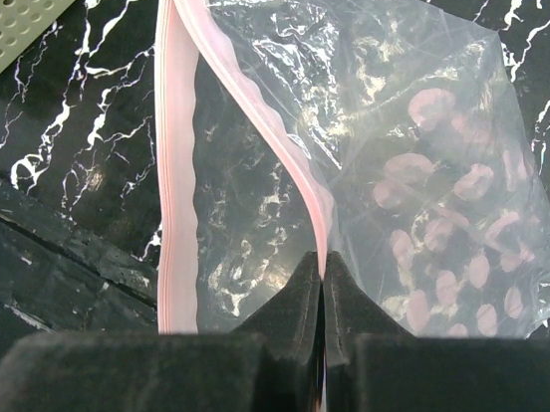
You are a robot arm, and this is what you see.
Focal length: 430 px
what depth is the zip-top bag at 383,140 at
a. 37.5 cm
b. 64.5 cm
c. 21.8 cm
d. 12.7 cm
a
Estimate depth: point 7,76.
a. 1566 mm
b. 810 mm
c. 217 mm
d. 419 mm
d
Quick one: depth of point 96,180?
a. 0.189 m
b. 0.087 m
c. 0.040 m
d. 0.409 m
d
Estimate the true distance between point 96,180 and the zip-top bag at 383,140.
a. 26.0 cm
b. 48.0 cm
a
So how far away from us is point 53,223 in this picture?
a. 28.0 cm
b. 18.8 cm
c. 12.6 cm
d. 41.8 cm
d
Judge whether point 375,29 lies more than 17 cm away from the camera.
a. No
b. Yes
b
